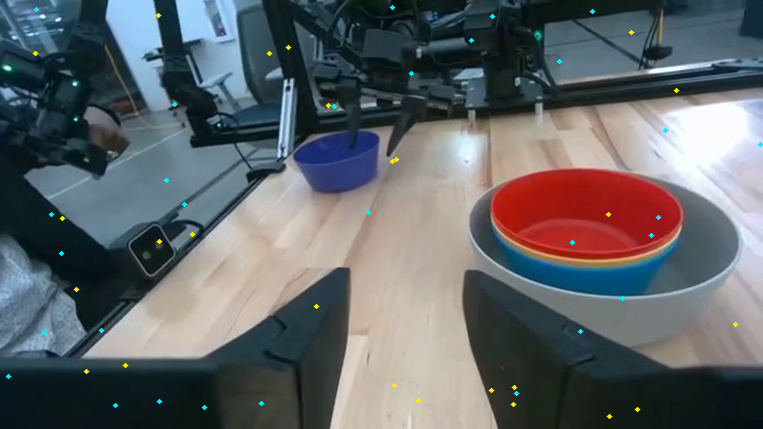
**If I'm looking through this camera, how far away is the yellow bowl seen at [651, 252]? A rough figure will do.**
about 9 in

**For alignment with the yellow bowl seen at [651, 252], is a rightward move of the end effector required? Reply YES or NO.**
YES

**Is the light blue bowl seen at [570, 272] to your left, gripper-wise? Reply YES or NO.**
NO

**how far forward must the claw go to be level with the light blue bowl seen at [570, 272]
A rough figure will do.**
about 4 in

